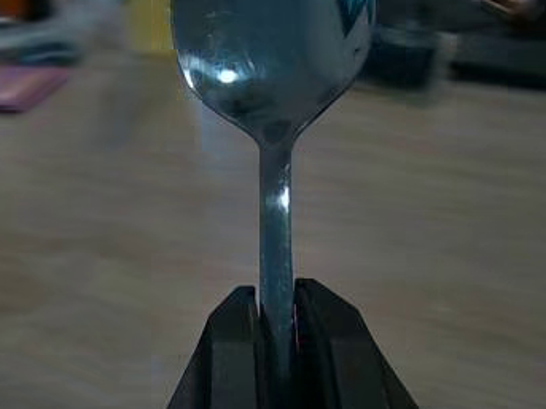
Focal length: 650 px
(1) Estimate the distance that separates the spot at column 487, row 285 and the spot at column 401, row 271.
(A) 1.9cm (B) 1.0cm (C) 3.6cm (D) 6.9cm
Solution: C
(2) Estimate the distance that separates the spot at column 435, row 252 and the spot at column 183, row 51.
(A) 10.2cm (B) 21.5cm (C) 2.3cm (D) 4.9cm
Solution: B
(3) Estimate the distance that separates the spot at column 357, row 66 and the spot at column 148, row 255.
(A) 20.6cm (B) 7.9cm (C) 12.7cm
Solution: A
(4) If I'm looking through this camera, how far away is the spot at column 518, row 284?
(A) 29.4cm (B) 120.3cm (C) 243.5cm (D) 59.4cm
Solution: A
